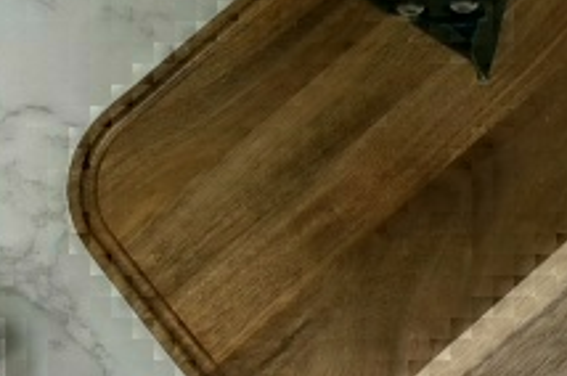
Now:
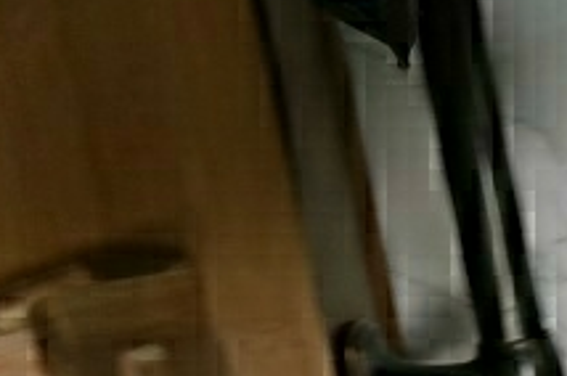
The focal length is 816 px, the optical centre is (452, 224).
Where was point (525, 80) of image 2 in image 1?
out of view
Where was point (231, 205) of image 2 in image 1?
out of view
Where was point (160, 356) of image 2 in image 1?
out of view
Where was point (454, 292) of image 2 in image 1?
out of view
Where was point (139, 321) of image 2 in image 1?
out of view
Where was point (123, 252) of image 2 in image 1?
out of view
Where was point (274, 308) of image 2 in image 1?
out of view
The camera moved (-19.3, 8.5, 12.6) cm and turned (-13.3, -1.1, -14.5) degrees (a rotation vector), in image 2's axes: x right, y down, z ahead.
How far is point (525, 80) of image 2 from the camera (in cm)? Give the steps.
In image 1: out of view, so can't triangulate
Depth ≈ 32.4 cm
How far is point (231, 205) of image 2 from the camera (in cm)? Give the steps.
In image 1: out of view, so can't triangulate
Depth ≈ 20.2 cm
